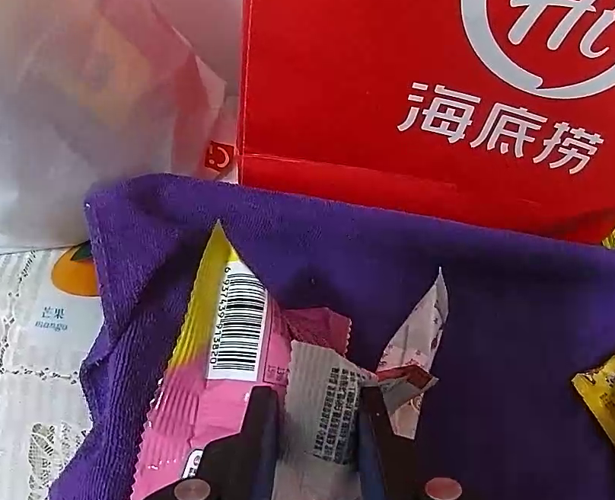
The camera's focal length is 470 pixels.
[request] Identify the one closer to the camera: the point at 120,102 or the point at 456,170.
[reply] point at 120,102
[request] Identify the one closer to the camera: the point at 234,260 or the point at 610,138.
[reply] point at 234,260
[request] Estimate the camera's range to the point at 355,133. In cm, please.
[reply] 19.4
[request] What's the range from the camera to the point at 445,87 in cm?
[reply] 17.0
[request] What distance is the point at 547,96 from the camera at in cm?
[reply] 16.5
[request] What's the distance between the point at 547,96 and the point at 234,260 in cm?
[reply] 13.9
